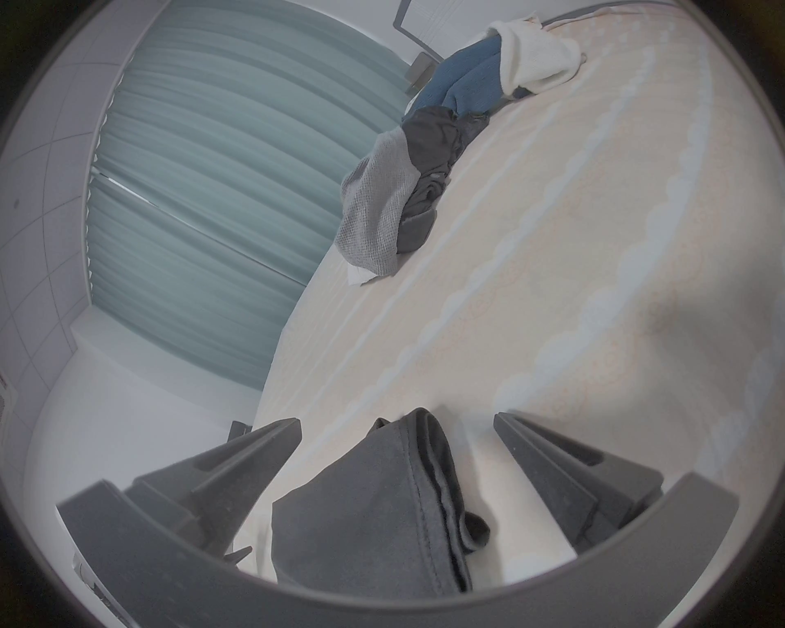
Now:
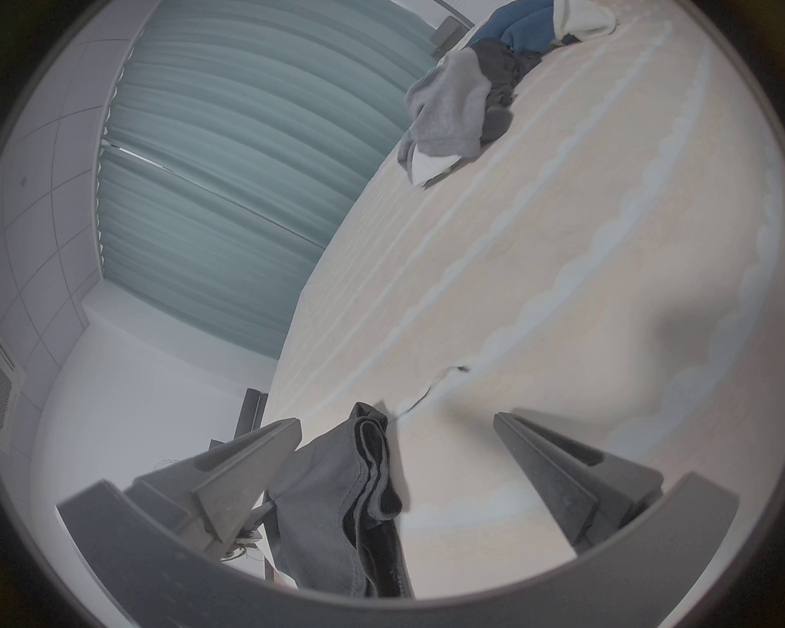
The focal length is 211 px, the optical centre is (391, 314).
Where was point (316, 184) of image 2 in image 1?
[295, 225]
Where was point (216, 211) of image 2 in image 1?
[200, 247]
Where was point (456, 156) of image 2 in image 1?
[374, 273]
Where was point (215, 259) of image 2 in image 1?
[198, 293]
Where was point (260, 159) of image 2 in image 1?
[241, 199]
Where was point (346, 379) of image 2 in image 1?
[293, 458]
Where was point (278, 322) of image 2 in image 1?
[261, 355]
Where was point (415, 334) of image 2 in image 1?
[325, 450]
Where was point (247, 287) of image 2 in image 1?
[229, 321]
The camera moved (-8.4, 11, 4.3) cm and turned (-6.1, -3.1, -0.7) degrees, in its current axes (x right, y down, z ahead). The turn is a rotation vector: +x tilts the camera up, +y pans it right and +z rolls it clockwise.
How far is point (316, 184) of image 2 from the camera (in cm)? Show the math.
Match in image 1: (295, 225)
Lens distortion: too large to triangulate
Depth by eye ≈ 124.1 cm
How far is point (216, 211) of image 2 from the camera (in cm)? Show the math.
Match in image 1: (200, 247)
Lens distortion: too large to triangulate
Depth by eye ≈ 120.2 cm
